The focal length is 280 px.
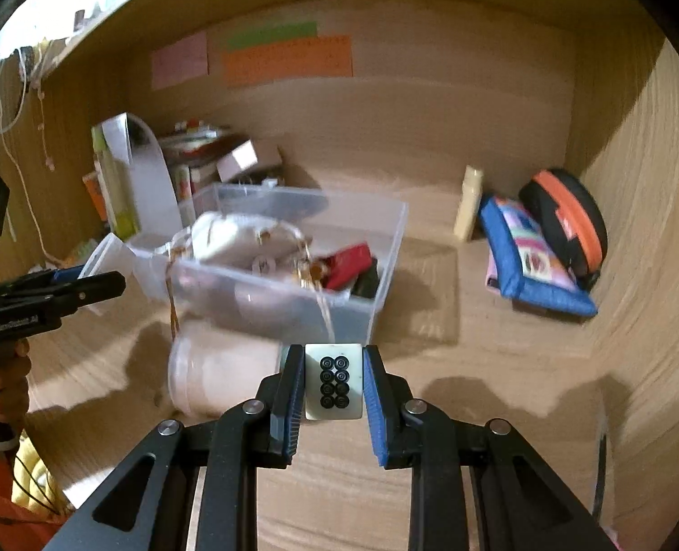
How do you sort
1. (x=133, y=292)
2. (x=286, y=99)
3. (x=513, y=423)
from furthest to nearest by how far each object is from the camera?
(x=286, y=99)
(x=133, y=292)
(x=513, y=423)

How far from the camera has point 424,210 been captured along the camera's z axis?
403 millimetres

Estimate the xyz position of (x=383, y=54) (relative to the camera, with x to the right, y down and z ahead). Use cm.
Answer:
(6.0, -29.3, 28.2)

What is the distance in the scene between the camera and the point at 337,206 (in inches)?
12.07

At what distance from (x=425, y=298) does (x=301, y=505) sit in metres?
0.219

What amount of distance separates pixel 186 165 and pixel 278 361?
331 millimetres

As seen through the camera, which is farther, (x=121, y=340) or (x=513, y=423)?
(x=121, y=340)

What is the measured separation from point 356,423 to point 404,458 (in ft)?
0.409

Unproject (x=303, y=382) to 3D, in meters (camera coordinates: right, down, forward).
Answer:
(-0.014, 0.042, 0.105)

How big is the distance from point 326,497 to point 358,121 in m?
0.417

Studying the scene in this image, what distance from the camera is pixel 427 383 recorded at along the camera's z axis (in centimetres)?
19.8

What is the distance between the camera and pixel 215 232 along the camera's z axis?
0.214 m

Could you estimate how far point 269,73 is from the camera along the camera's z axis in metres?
0.329

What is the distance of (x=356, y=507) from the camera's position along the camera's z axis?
12.5 cm

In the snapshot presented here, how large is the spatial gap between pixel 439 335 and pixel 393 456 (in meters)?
0.191

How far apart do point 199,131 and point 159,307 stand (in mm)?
276

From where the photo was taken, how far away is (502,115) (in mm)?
284

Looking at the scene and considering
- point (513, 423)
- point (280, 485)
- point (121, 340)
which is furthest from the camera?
point (121, 340)

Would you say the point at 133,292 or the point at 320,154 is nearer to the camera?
the point at 133,292

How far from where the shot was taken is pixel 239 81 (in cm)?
34.2

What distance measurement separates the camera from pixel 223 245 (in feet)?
0.652

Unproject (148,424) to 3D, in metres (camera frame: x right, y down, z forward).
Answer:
(-0.149, 0.116, 0.157)

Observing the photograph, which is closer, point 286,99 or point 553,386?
point 553,386
